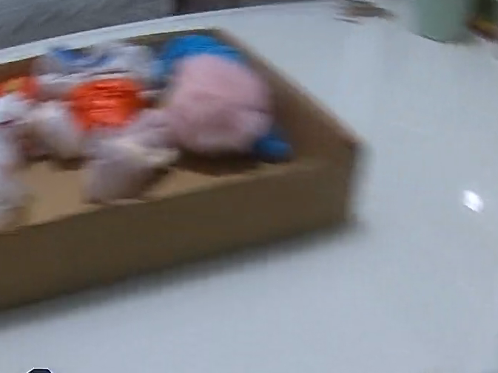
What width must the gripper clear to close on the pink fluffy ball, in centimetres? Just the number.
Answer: 6.1
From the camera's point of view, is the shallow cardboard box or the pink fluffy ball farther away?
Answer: pink fluffy ball
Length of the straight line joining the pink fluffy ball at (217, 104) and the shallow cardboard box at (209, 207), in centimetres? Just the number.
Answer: 8.9
